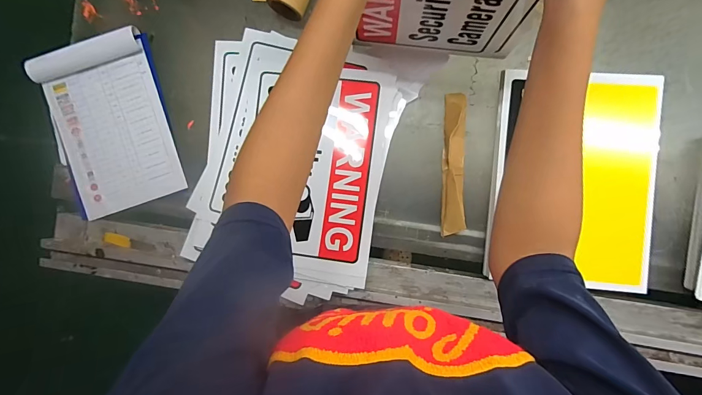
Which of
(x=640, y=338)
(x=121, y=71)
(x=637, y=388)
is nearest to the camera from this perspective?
(x=637, y=388)

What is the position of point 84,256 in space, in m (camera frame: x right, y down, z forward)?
(-0.503, 0.112, 0.657)

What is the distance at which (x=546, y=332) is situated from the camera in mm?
281

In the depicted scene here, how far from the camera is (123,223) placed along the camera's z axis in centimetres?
68.9

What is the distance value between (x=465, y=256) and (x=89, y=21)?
0.855 meters

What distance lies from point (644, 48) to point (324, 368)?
0.738 m

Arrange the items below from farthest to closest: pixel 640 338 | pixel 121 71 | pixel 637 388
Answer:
pixel 121 71 → pixel 640 338 → pixel 637 388

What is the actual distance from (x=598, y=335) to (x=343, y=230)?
1.276 ft

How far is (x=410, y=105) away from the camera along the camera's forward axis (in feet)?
2.054

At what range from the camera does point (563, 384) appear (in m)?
0.244

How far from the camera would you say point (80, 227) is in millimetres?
673

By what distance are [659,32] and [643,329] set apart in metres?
0.504

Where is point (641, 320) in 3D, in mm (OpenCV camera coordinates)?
(495, 209, 597)

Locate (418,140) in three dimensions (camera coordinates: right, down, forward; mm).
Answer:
(121, -102, 625)

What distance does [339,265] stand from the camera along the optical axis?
587 millimetres

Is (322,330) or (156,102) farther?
(156,102)

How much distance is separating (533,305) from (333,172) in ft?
1.259

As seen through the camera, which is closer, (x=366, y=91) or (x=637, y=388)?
(x=637, y=388)

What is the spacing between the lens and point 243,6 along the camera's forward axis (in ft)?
2.156

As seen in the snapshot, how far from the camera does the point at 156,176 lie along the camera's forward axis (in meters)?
0.665

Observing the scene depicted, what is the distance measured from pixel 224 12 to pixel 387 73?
13.16 inches

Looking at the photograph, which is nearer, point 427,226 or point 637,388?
point 637,388

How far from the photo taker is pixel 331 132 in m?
0.611
